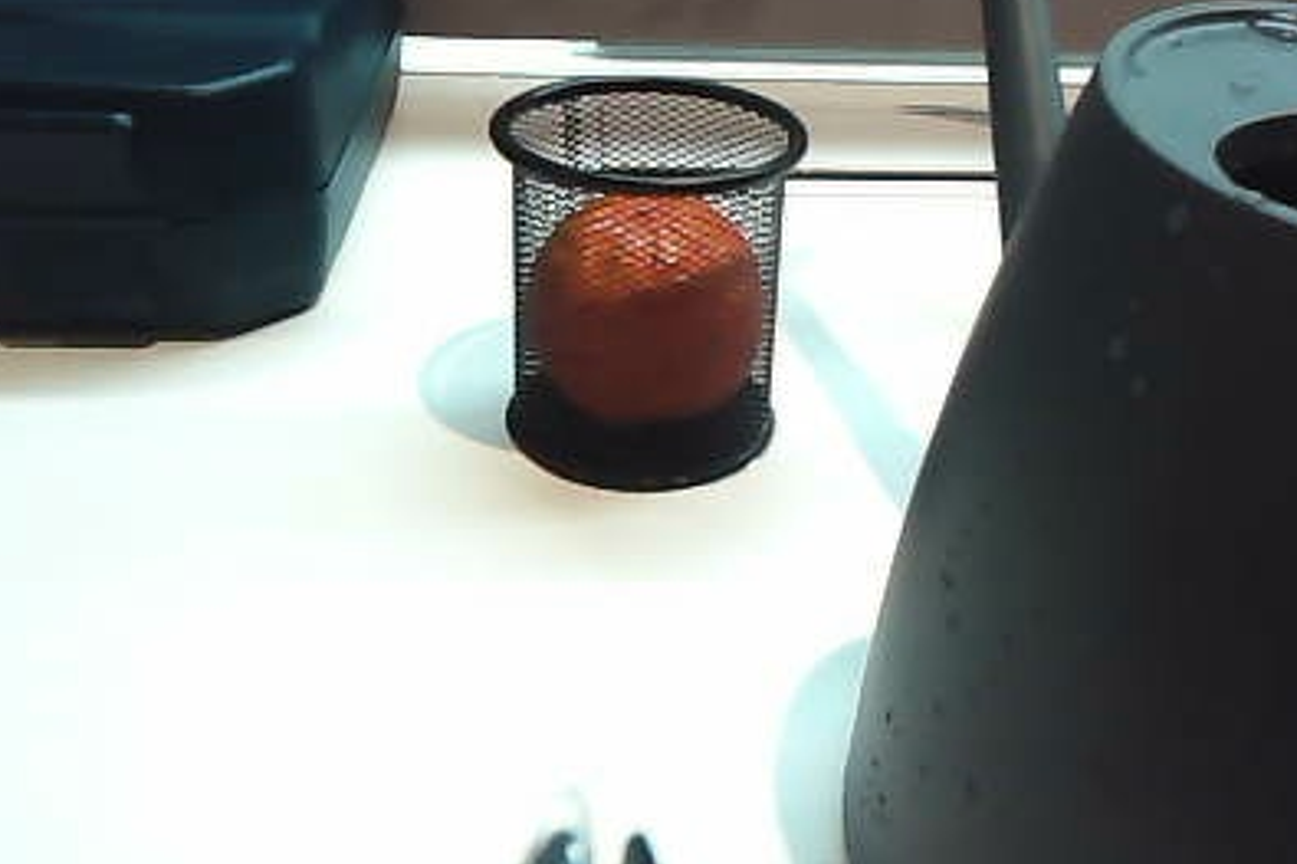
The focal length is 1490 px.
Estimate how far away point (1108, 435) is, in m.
0.23
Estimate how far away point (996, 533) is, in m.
0.25
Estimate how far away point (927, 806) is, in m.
0.27
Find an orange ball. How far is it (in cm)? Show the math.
Location: (648, 307)
Edges: (530, 310), (763, 310)
Span in the image = 763 − 530 = 233 px
Actual span ≈ 6.7 cm
Distance from the camera = focal length × actual span / span in the image = 1490 × 6.7 / 233 = 42.8 cm
